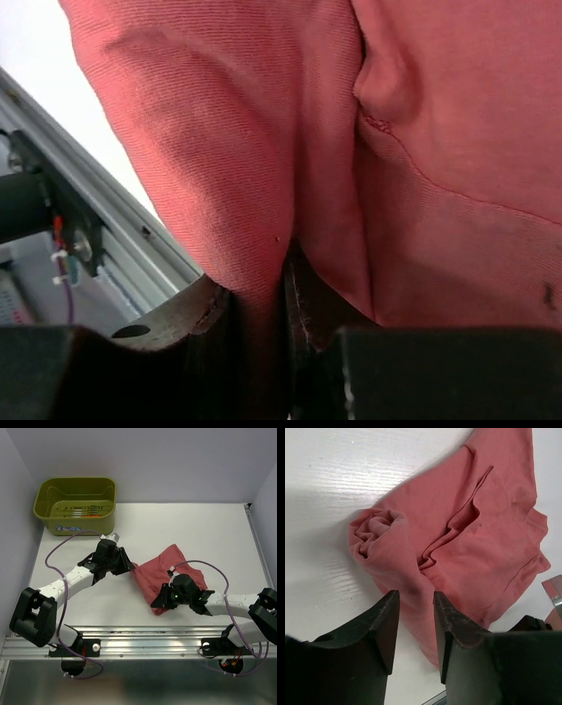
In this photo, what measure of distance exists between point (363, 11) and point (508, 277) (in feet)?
0.277

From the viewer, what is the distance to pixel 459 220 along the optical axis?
0.121 metres

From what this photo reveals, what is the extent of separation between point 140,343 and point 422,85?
10.4cm

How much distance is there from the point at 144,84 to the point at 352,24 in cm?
6.2

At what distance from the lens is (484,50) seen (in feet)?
0.334

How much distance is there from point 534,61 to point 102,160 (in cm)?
28.6

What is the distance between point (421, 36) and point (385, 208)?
5.2 centimetres

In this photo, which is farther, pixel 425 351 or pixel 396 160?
pixel 396 160

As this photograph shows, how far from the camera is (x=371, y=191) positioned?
5.41 inches

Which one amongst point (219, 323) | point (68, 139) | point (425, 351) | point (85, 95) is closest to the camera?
point (425, 351)

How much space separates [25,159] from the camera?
1.389 feet

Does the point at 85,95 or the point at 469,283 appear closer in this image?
the point at 469,283

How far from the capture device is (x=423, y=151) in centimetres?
12.2

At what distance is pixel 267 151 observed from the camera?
0.346 feet

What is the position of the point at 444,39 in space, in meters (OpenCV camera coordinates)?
(0.042, -0.044, 0.107)

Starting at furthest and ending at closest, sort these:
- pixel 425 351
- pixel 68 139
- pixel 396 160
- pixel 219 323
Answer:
pixel 68 139, pixel 396 160, pixel 219 323, pixel 425 351

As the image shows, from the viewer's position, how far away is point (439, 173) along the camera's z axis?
0.121 metres

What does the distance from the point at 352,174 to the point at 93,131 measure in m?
0.240

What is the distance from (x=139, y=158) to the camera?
10.3 cm

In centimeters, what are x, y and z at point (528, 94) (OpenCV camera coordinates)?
(5.9, -2.8, 10.0)

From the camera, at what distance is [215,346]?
76 millimetres

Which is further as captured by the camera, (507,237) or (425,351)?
(507,237)

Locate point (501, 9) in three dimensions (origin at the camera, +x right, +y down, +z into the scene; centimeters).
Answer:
(5.1, -4.7, 9.6)
